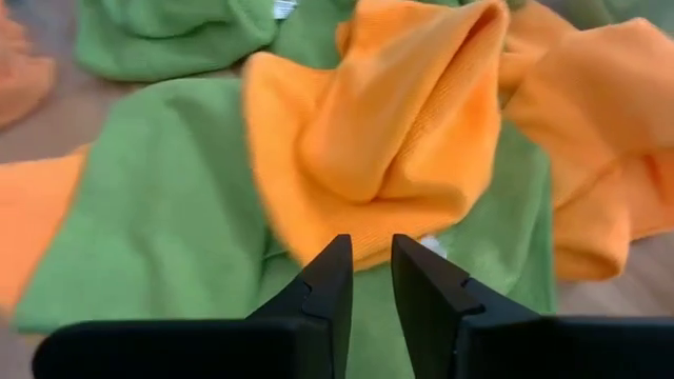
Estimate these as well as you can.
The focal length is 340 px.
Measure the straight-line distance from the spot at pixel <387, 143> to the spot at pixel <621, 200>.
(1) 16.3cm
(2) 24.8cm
(1)
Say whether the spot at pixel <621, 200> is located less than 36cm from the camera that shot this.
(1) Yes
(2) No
(1)
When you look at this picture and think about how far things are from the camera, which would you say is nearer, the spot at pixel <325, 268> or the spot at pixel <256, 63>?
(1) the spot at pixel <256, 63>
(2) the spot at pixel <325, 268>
(2)
